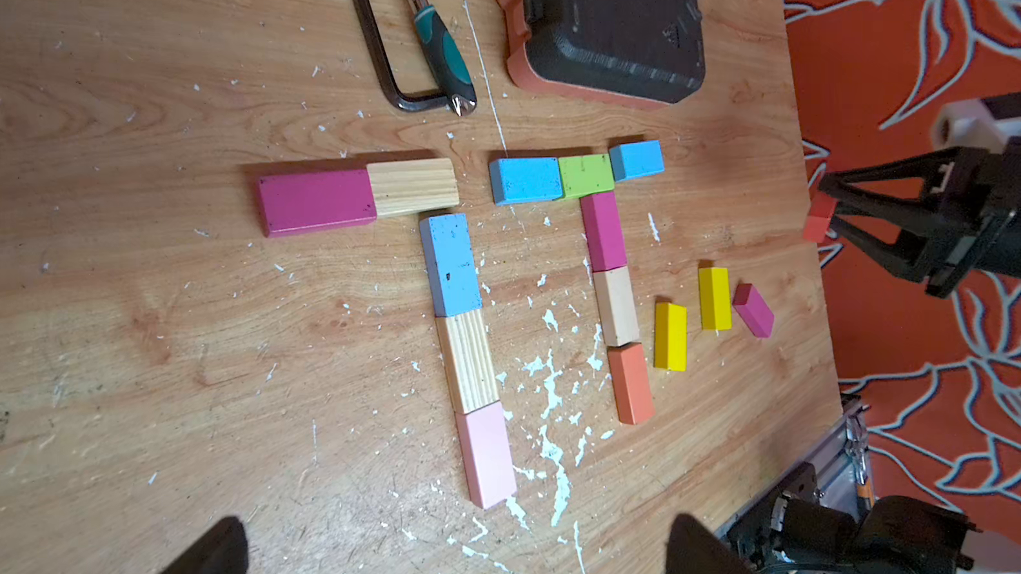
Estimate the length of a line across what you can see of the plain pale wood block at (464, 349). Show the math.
Physical span ≈ 5.9 cm
Edge pixels: (458, 315), (477, 409)
Span in the image = √((477 - 458)² + (409 - 315)²) = 96 px
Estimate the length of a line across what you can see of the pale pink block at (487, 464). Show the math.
Physical span ≈ 6.1 cm
Edge pixels: (478, 409), (495, 504)
Span in the image = √((495 - 478)² + (504 - 409)²) = 97 px
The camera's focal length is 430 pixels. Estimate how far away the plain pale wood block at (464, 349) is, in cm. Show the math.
Depth = focal length × physical span / span in the image = 430 × 5.9 / 96 = 26.4 cm
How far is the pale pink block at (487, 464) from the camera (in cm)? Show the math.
Depth = focal length × physical span / span in the image = 430 × 6.1 / 97 = 27.0 cm
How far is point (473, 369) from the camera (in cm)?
28.4
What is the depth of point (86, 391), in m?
0.192
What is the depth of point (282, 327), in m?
0.236
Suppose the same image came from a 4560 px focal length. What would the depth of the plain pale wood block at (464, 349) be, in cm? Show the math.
Depth = focal length × physical span / span in the image = 4560 × 5.9 / 96 = 280.2 cm
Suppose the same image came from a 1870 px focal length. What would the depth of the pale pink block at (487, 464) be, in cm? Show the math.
Depth = focal length × physical span / span in the image = 1870 × 6.1 / 97 = 117.6 cm
